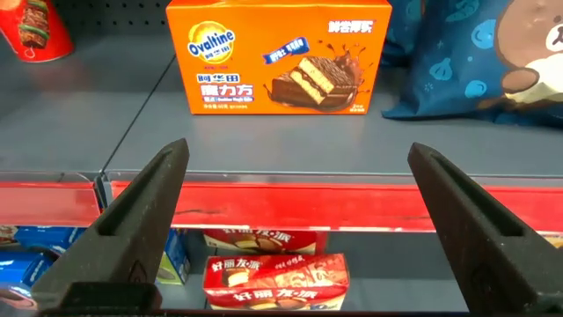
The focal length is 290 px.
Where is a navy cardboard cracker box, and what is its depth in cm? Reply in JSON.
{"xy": [24, 265], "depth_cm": 45.9}
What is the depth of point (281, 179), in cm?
23.4
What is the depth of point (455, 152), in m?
0.255
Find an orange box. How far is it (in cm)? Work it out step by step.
Position in the image: (278, 56)
Edges: (177, 57), (379, 57)
Apparent size = 379 - 177 = 202 px
Actual size ≈ 17.7 cm
Depth = focal length × actual size / apparent size = 290 × 17.7 / 202 = 25.4 cm
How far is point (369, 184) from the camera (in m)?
0.235
